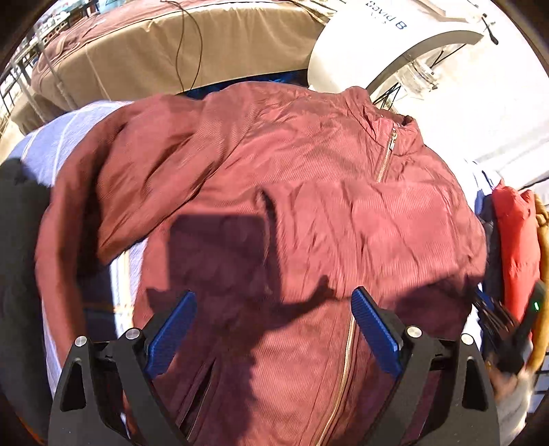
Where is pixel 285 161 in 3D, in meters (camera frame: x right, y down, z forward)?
(0.013, -0.074, 0.230)

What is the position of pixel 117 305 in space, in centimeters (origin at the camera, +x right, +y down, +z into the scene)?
(-17.8, 9.0, 17.4)

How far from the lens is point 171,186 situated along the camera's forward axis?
0.18m

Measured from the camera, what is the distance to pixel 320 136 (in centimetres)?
25.2

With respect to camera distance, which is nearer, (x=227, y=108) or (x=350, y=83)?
(x=227, y=108)

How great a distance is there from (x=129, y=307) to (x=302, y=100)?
346 mm

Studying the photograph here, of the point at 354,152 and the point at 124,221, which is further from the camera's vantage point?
the point at 354,152

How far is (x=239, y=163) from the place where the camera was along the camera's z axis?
0.22 meters

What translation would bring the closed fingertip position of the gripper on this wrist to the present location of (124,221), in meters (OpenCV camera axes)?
(-0.153, -0.039, 0.043)

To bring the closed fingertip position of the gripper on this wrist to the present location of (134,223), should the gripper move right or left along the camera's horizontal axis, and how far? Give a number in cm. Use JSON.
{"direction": "left", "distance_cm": 13.9}

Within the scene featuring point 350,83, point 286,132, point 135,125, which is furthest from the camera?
point 350,83

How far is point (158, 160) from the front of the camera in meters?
0.18

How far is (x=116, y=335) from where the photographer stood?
0.540ft

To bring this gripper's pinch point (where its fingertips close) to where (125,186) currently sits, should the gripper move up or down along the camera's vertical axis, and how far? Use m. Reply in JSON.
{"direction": "up", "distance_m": 0.075}

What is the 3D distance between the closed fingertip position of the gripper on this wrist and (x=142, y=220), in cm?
14.2

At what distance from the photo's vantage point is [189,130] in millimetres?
193

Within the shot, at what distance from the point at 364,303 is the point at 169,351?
0.303 ft

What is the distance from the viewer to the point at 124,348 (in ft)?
0.17

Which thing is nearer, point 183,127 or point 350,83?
point 183,127

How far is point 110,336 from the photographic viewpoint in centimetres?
16.1

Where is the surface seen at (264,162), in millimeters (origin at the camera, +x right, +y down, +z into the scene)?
(-11, -71, 225)

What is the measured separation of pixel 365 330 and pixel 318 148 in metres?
0.22

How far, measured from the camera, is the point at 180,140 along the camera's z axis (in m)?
0.19

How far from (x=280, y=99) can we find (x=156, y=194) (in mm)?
203

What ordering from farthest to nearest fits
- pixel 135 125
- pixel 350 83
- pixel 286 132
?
pixel 350 83, pixel 286 132, pixel 135 125
